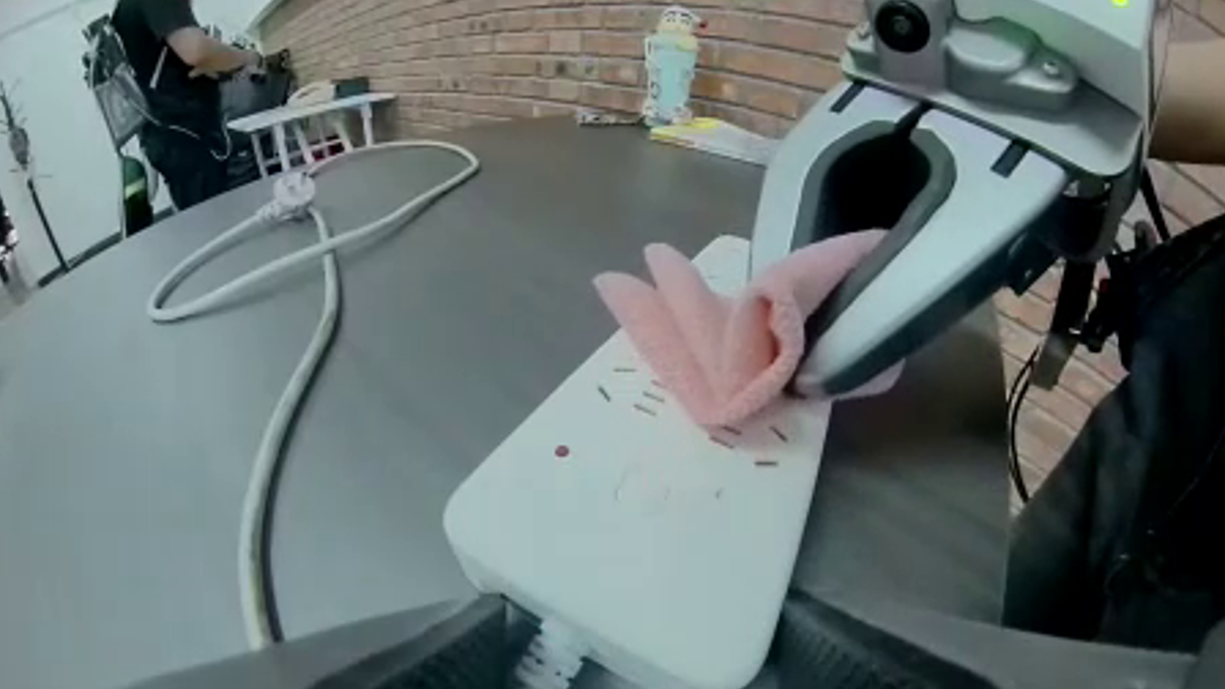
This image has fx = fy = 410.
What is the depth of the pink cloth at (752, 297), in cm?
13.1
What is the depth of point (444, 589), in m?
0.107
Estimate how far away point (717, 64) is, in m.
0.677
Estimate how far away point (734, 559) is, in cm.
9.5
